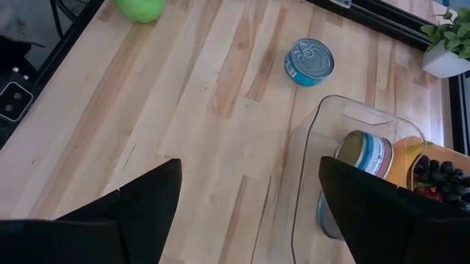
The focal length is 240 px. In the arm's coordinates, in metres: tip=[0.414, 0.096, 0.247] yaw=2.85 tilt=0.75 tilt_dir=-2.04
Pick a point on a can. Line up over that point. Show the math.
Can: pixel (309, 61)
Where the gripper would land: (211, 207)
Error right in the image ~ 0.163 m
Error up in the image ~ 0.250 m
Image right, in the arm's axes = (cos(yaw), sin(yaw)) = (cos(2.85), sin(2.85)) = (-0.958, 0.287)
Image up, in the arm's axes = (-sin(yaw), cos(yaw)) = (-0.287, -0.958)
Move = error right * image right + error up * image up = 0.163 * (-0.958, 0.287) + 0.250 * (-0.287, -0.958) = (-0.228, -0.193) m
Target = tip + move = (0.414, 0.096) + (-0.228, -0.193) = (0.186, -0.097) m
Length of the move = sqrt((-0.228)**2 + (-0.193)**2) = 0.299 m
Lined up to begin with (within 0.02 m)? 0.299 >= 0.02, so no
